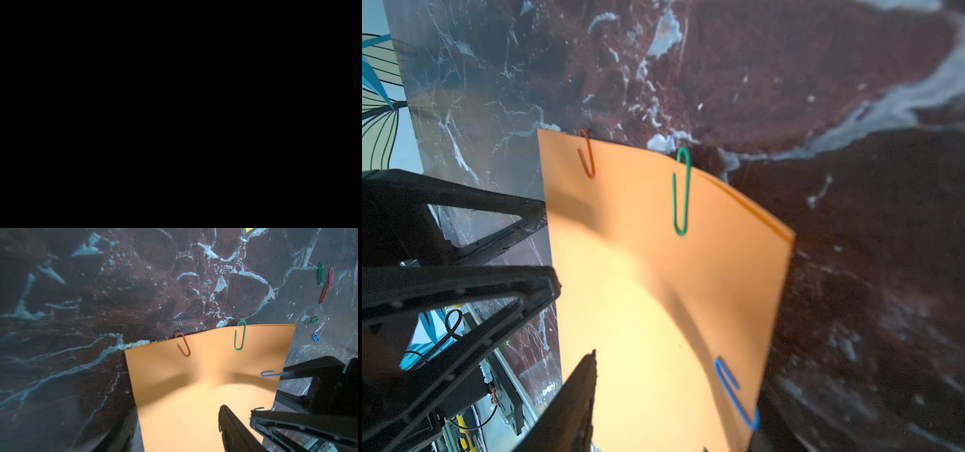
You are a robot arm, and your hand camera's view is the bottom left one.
How far is the paperclips at (240, 335) from the fingertips, broken down into sideways, up-down and forward-back (centimetres)? A rough figure will do. Reply in plain English. 6 centimeters to the right, 3 centimeters up and 5 centimeters forward, gripper frame.
What is the remaining forward travel for the fingers to reach the blue clip at (270, 374) (centimetres)? A rough figure will do. Tell me briefly. 5 centimeters ahead.
Would a move to the left bring the gripper in line with the blue clip at (270, 374)? Write 1 for yes and 0 for no. 0
